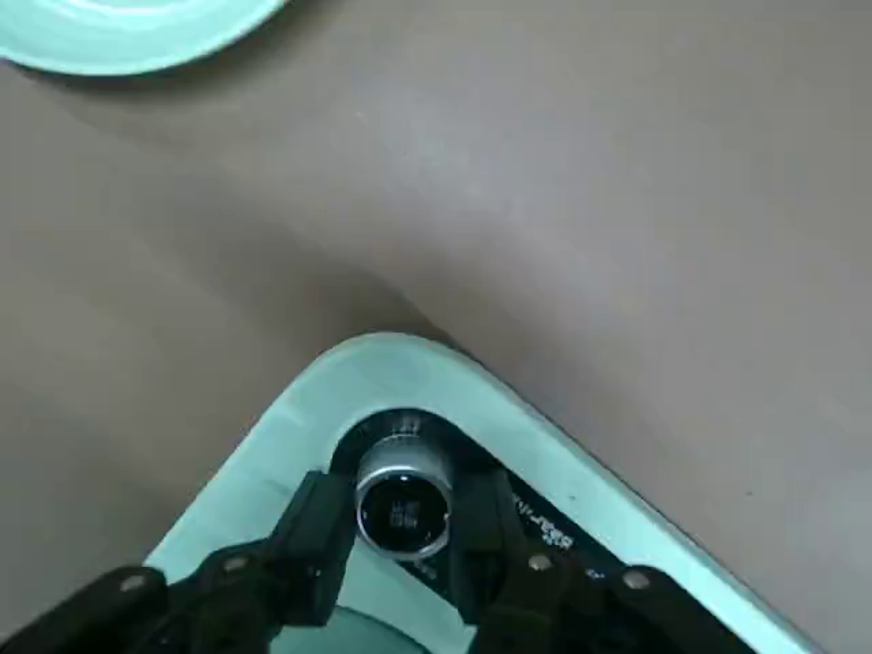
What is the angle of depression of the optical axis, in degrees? 80
